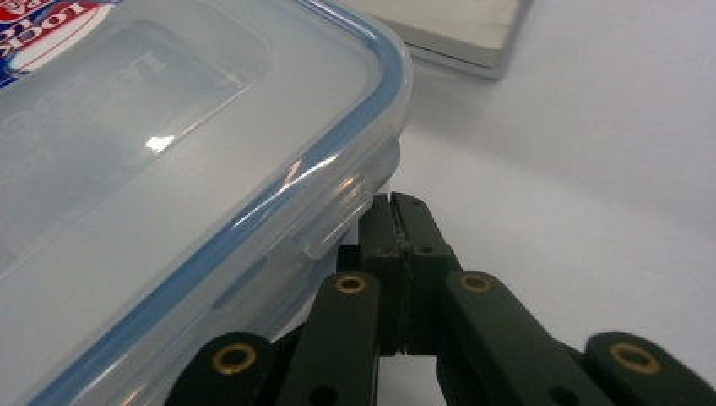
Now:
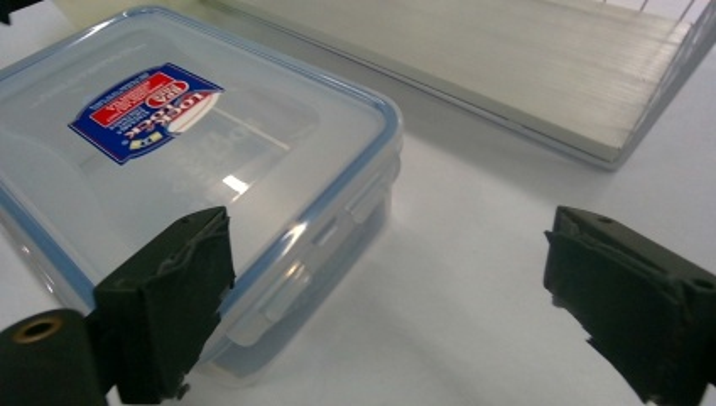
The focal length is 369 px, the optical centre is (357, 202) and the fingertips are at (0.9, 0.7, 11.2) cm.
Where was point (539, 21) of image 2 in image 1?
out of view
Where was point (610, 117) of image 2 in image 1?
[485, 11]
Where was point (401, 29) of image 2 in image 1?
out of view
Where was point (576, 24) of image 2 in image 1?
out of view
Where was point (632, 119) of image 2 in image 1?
[508, 9]
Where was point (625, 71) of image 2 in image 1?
out of view
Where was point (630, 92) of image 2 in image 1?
out of view
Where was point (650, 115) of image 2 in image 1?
[525, 3]
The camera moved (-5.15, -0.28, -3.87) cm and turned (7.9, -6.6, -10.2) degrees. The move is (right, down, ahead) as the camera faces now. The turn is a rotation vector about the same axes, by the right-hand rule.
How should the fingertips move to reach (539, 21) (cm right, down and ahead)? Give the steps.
Match in image 1: out of view, so can't triangulate
Depth by eye ≈ 27.1 cm
Right of the camera ≈ 13.5 cm
Down from the camera ≈ -13.5 cm
Offset = (right, down, depth) - fingertips = (13.5, -13.5, 27.1) - (0.9, 0.7, 11.2) = (12.6, -14.2, 15.9) cm
Between the fingers? no
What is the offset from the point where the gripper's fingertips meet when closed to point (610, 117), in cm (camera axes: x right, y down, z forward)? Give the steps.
Match in image 1: (485, 11)
Lens distortion: small
Corrected for the turn = (485, 11) rotated by (-7.9, 6.6, 10.2) degrees = (554, 92)
Parallax in x = 554 - 610 = -56 px
Pixels from centre = 554 - 357 = 197 px
Depth = (focal length · move right - pixels from centre · move ahead) / parallax = (369 · (-5.15) - 197 · (-3.87)) / (-56) = (-1900.35 - (-762.39)) / (-56) = -1137.96 / (-56) = 20.3 cm
Right of the camera ≈ 14.1 cm
Down from the camera ≈ -4.8 cm
Offset = (right, down, depth) - fingertips = (14.1, -4.8, 20.3) - (0.9, 0.7, 11.2) = (13.2, -5.5, 9.1) cm
Between the fingers? no
